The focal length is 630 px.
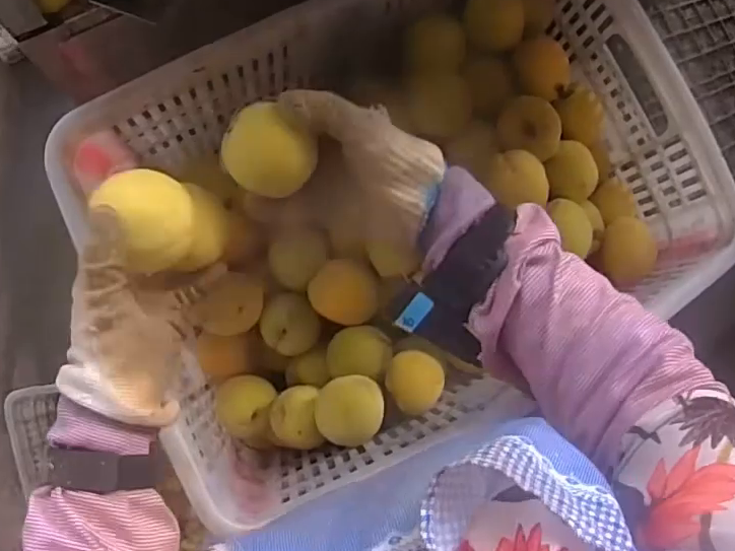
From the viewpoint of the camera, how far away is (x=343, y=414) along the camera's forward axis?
1.715 ft

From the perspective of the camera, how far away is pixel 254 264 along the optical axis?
0.597m

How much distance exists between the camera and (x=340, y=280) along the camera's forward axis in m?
0.575

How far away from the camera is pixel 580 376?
1.170 feet

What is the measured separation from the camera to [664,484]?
25.9cm

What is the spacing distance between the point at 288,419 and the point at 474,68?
14.05 inches

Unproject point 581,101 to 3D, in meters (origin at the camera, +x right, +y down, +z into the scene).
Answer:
(0.224, -0.162, 0.584)

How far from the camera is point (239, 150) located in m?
0.377

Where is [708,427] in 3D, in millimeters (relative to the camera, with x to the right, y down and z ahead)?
(177, 74, 272)

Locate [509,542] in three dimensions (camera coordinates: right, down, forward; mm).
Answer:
(67, 108, 242)

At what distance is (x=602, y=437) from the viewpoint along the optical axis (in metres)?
0.341

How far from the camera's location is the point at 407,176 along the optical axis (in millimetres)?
381

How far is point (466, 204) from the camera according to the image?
38.2 cm
